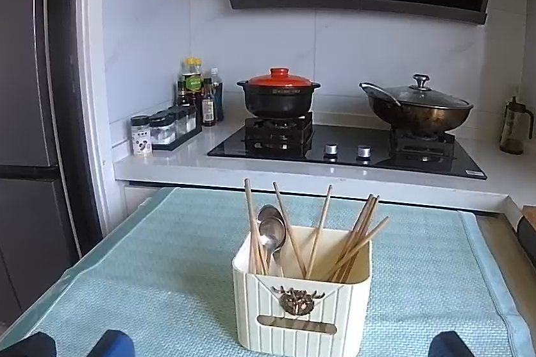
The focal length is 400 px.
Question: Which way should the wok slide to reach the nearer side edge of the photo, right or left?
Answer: right

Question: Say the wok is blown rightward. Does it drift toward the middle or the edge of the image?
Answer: the edge

